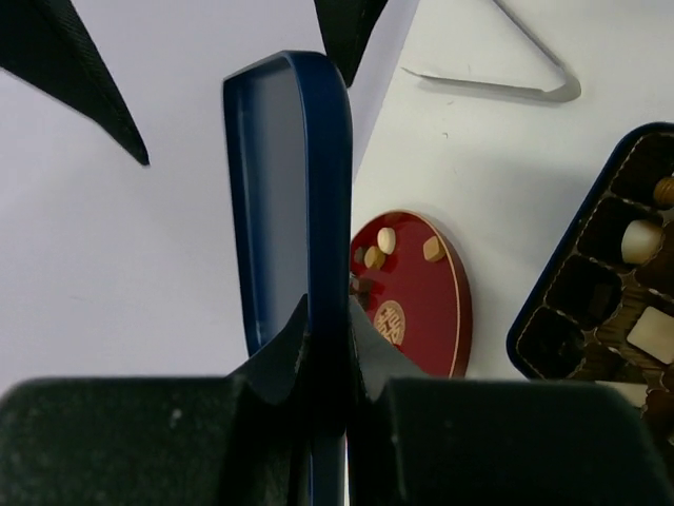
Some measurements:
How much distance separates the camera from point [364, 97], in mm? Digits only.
689
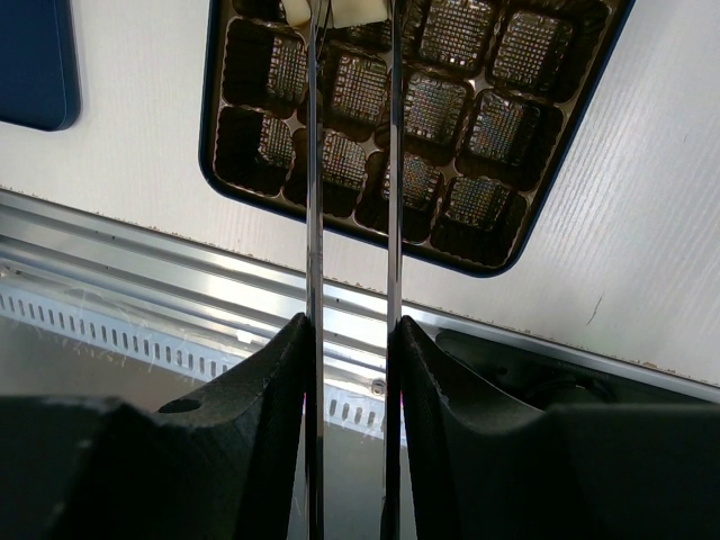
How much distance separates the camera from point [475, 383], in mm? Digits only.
90
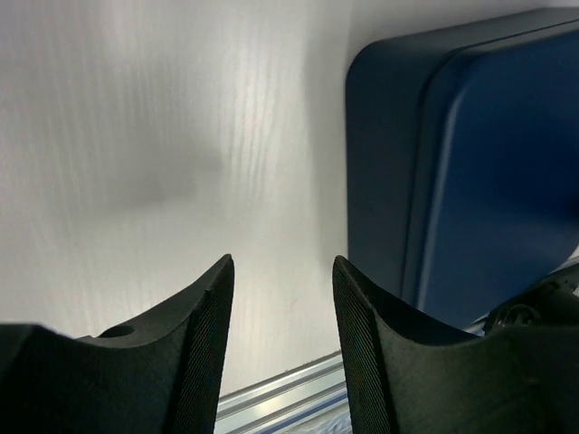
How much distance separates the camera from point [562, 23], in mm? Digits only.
166
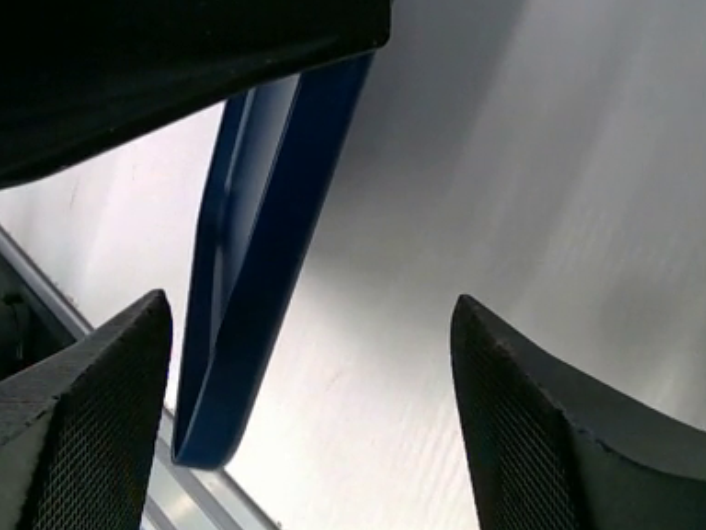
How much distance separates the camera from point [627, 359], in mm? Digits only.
207
